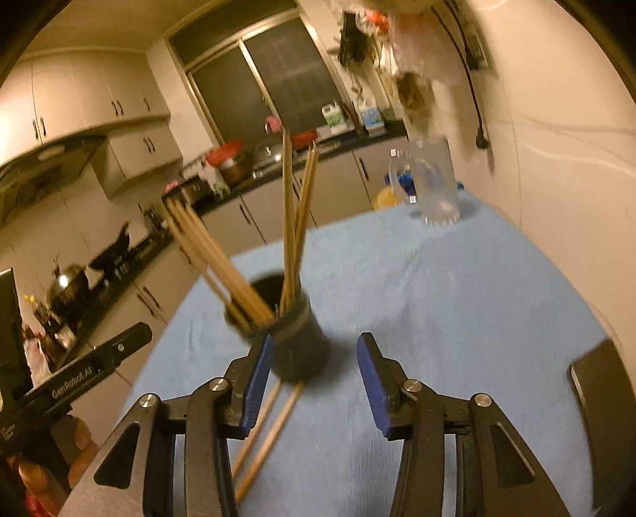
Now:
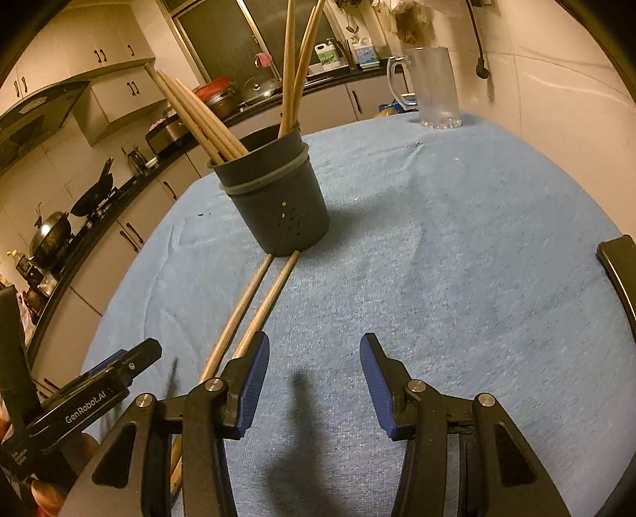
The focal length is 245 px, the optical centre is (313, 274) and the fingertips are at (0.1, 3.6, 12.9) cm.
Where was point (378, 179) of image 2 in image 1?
[375, 304]
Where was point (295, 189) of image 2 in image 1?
[299, 338]
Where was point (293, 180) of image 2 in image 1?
[298, 334]
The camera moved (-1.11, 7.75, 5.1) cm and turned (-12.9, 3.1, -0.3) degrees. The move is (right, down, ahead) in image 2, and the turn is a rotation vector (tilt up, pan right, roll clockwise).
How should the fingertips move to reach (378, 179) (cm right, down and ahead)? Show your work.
In image 1: (375, 304)
Lens distortion: too large to triangulate
Estimated depth ≈ 25.9 cm
Right of the camera ≈ 7.4 cm
Down from the camera ≈ -10.9 cm
Offset = (right, down, depth) - fingertips = (7.4, -10.9, 25.9) - (0.1, 3.6, 12.9) = (7.3, -14.5, 13.0) cm
Between the fingers? no
